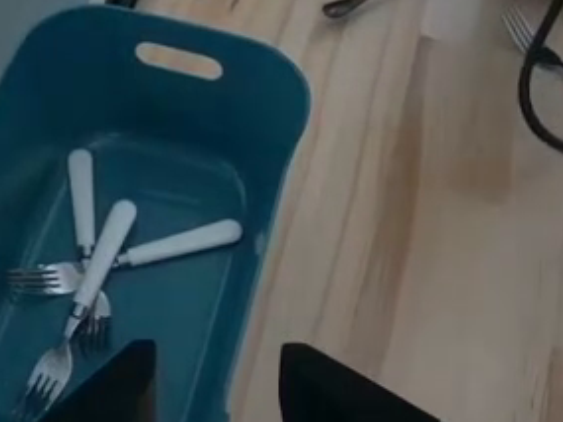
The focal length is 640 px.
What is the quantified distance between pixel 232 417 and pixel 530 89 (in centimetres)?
38.3

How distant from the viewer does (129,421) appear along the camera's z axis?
7.1 centimetres

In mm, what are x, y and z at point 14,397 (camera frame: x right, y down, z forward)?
(-174, 122, 389)

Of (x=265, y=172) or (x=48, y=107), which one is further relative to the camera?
(x=265, y=172)

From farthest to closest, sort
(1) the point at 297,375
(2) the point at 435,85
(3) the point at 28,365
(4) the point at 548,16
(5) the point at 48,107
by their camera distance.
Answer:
(4) the point at 548,16, (2) the point at 435,85, (5) the point at 48,107, (3) the point at 28,365, (1) the point at 297,375

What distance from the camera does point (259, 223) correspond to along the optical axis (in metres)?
0.444

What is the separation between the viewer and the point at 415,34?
1.994ft

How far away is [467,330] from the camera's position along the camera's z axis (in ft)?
1.556

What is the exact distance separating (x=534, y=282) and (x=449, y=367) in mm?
98

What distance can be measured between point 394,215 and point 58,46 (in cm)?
27.5

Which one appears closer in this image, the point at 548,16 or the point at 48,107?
the point at 48,107

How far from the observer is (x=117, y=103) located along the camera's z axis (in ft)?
1.573

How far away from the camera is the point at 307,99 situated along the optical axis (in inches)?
16.08

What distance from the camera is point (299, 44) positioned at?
581 mm

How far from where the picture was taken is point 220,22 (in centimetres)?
57.9

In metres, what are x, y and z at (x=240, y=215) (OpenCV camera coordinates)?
(-0.033, 0.004, 0.484)

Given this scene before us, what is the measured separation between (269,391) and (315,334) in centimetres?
5.3

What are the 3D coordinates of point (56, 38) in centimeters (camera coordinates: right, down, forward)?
(-14.7, -11.3, 41.0)

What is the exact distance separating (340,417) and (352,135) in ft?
1.551

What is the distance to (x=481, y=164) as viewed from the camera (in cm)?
54.8

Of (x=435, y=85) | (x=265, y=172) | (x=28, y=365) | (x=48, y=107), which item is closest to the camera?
(x=28, y=365)

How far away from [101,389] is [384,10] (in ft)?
1.918

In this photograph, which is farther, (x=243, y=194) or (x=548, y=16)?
(x=548, y=16)
